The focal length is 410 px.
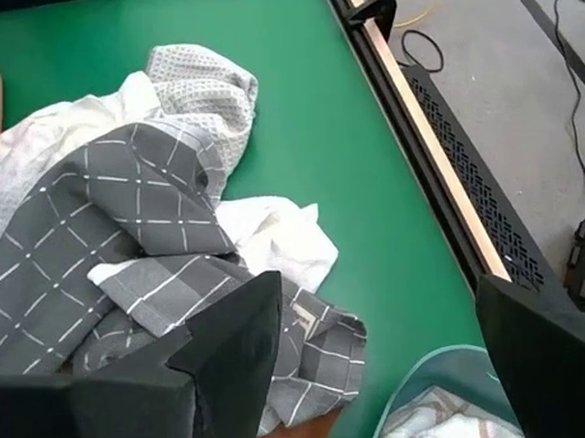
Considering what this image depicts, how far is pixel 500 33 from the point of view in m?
1.681

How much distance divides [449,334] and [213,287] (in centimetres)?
22.6

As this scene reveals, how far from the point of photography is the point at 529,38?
5.469ft

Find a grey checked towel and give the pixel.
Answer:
[108,247]

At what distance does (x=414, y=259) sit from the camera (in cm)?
41.5

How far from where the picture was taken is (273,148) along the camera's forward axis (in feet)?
1.544

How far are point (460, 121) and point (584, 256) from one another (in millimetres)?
659

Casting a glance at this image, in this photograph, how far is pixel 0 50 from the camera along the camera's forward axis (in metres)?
0.531

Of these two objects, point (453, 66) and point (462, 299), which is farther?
point (453, 66)

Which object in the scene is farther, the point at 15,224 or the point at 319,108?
the point at 319,108

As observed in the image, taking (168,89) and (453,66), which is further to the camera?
(453,66)

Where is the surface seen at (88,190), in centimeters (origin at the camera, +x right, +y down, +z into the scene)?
(-14.4, -2.1, 31.5)

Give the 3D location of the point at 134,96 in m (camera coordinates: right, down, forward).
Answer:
(-0.146, -0.115, 0.406)

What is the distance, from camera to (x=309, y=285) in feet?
1.274

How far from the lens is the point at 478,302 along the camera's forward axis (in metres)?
0.102

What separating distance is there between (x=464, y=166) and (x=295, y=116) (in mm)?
445

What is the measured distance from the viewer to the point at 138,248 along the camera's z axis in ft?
1.145

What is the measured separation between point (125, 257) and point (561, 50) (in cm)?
198.8
